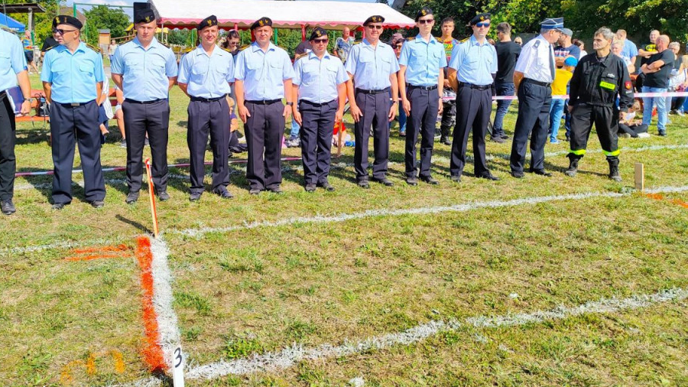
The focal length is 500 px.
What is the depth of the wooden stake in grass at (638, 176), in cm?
623.0
